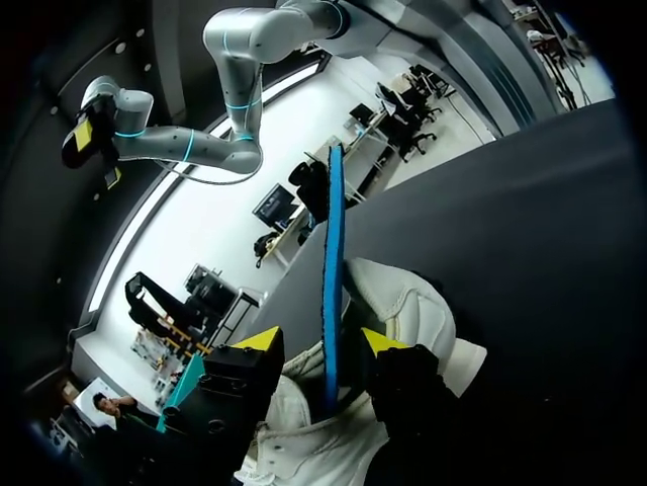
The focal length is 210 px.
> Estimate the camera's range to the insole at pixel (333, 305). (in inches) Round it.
4
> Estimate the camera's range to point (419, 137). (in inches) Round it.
103
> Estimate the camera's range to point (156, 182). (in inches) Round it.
86
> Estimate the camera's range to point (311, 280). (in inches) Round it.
21
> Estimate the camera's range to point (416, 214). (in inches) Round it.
13
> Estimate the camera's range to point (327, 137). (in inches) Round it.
140
